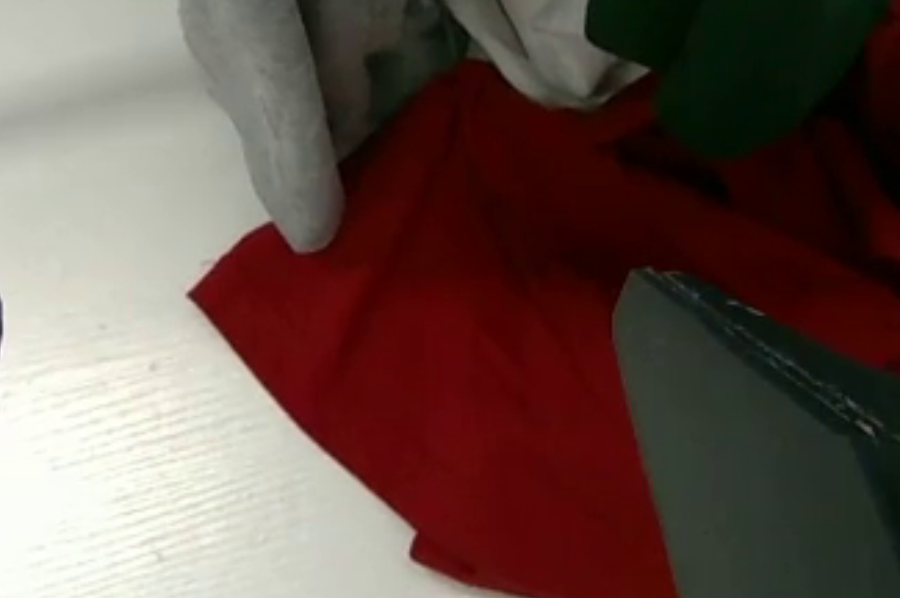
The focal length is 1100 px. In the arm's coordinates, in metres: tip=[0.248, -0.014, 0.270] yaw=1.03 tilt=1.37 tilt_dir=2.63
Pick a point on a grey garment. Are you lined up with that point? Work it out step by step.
Grey garment: pixel (319, 34)
Spot straight below the gripper: (429, 576)
Error right in the image ~ -0.019 m
Error up in the image ~ 0.147 m
Image right, in the arm's axes = (cos(yaw), sin(yaw)) = (cos(1.03), sin(1.03)) = (0.515, 0.857)
Image up, in the arm's axes = (-sin(yaw), cos(yaw)) = (-0.857, 0.515)
Move = error right * image right + error up * image up = -0.019 * (0.515, 0.857) + 0.147 * (-0.857, 0.515) = (-0.136, 0.059) m
New position = tip + move = (0.248, -0.014) + (-0.136, 0.059) = (0.112, 0.045) m
Length of the move = sqrt((-0.136)**2 + 0.059**2) = 0.148 m
Lined up (within 0.02 m)? 0.148 >= 0.02, so no
